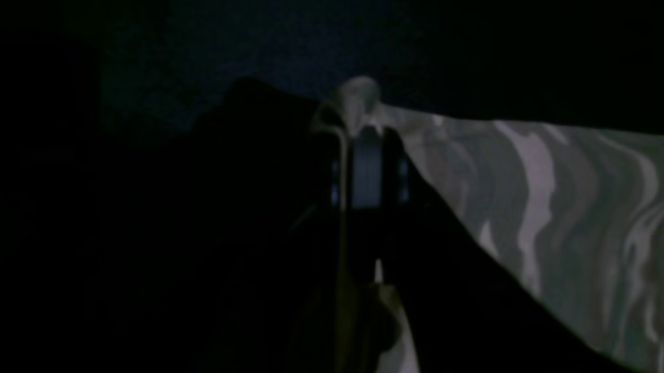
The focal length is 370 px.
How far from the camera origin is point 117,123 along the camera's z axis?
5.83 inches

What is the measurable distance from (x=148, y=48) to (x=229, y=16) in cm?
3.7

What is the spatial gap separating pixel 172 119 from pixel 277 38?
0.059 meters

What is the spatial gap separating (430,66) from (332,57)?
0.054 m

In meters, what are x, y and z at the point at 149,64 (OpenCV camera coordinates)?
(-0.074, -0.050, 0.155)

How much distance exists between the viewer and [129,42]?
0.154 metres

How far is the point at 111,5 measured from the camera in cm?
15.4

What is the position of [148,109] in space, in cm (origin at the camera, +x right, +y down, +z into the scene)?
(-7.3, -3.1, 15.2)

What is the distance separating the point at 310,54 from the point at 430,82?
6.4cm

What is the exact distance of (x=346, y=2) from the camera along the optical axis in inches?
7.12

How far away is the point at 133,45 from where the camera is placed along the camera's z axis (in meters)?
0.154

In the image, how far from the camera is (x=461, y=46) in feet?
0.641

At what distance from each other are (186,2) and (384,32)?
9.3 cm

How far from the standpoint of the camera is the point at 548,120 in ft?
0.669

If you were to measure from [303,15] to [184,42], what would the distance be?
55mm

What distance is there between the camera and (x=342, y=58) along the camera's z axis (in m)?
0.176

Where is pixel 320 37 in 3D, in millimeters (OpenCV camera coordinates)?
(-5, -72, 175)

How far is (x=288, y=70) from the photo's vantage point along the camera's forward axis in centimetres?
16.9
